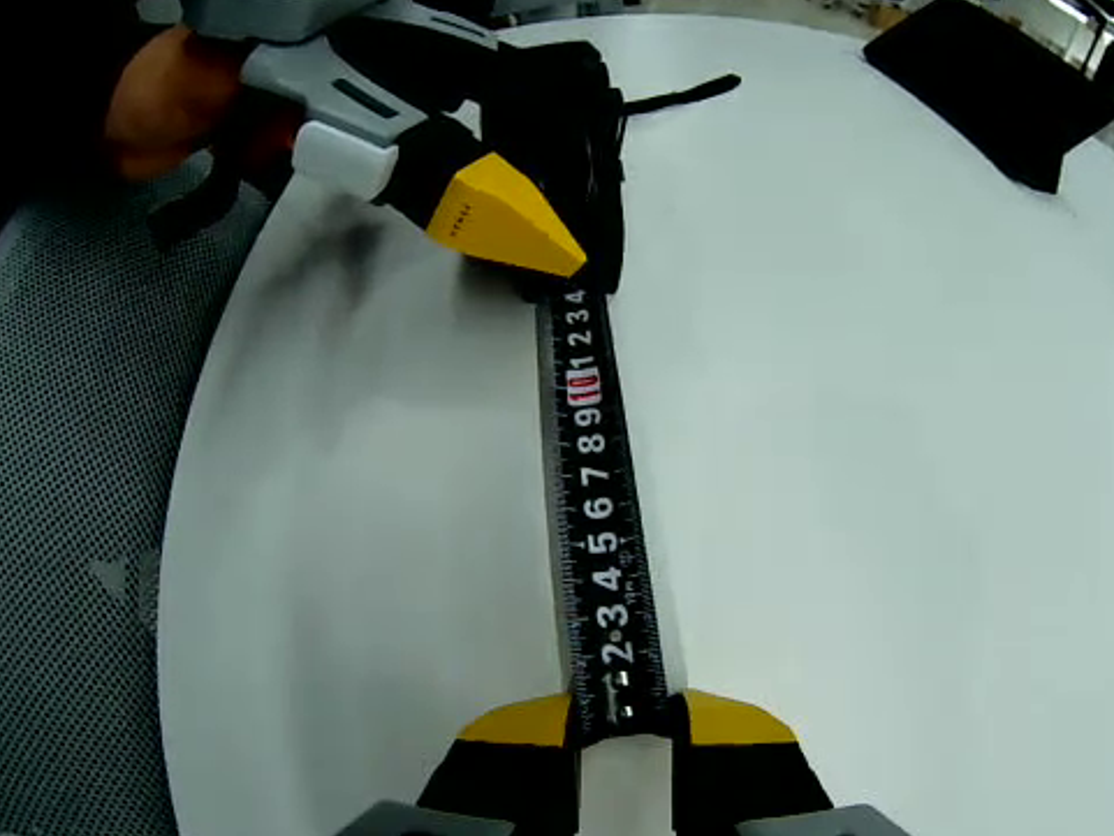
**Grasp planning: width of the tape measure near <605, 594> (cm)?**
around 2.2 cm

